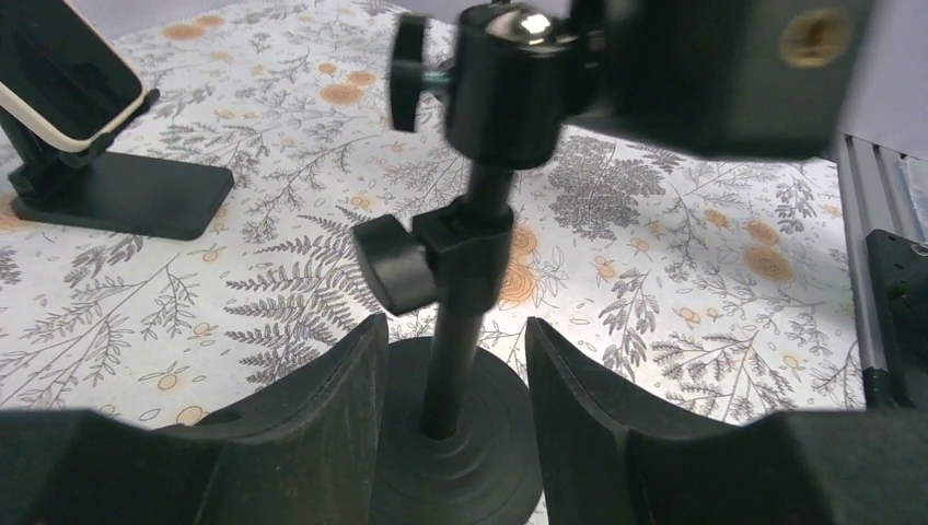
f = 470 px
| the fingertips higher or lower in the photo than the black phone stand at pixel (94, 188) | lower |
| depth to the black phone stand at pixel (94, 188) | 31.0 centimeters |
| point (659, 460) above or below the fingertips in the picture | below |
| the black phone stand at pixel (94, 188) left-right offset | left 24.5 centimeters |
